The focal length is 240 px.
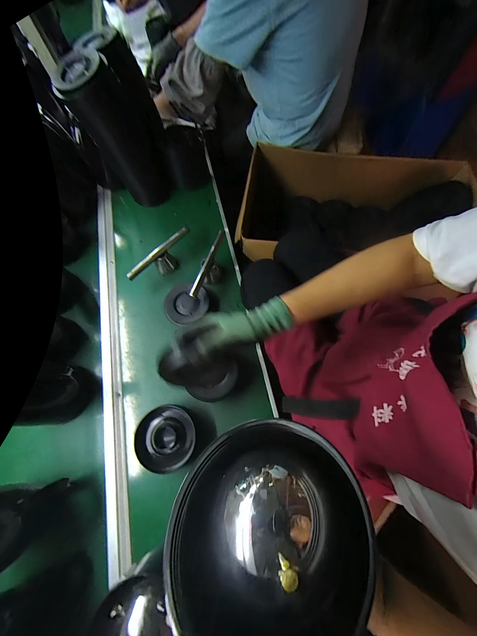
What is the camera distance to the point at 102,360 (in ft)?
1.882

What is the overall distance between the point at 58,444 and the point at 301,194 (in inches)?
42.49

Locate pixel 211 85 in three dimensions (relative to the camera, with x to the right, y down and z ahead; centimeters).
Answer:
(-7.6, -64.0, 66.8)

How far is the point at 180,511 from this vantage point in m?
0.163

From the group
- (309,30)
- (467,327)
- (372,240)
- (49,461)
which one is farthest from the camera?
(372,240)

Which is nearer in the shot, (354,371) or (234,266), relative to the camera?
(354,371)

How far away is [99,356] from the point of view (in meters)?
0.581

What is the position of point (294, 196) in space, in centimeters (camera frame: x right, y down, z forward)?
(22.3, -47.7, 94.1)

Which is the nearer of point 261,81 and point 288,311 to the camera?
point 288,311

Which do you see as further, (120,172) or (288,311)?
(120,172)

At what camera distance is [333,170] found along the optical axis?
32.47 inches

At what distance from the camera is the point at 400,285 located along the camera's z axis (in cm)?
32.5

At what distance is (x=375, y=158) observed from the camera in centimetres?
76.7

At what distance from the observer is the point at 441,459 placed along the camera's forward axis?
0.178 meters

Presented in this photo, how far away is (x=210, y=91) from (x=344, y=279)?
721 millimetres

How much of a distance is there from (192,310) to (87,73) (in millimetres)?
521

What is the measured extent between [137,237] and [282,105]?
60.4 cm

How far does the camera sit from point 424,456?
19.6 centimetres

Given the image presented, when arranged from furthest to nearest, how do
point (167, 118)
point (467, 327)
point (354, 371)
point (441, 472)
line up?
1. point (167, 118)
2. point (354, 371)
3. point (467, 327)
4. point (441, 472)

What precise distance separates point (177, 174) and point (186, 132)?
0.390 ft

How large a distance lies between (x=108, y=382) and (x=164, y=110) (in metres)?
0.854

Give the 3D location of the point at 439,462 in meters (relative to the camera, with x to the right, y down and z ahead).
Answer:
(0.156, 0.113, 0.180)

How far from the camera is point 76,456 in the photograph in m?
0.501
